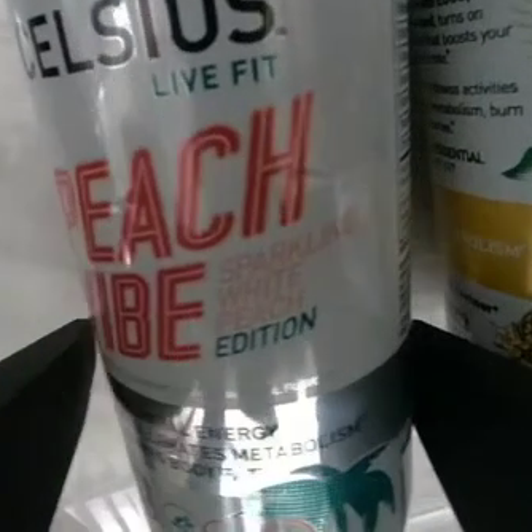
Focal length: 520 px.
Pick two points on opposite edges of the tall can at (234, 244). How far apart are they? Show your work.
Actual span ≈ 5.4 cm
Edges: (74, 246), (407, 243)
Span in the image = √((407 - 74)² + (246 - 243)²) = 333 px
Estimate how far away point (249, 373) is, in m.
0.080
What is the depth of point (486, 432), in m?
0.077
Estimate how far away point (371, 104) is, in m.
0.074
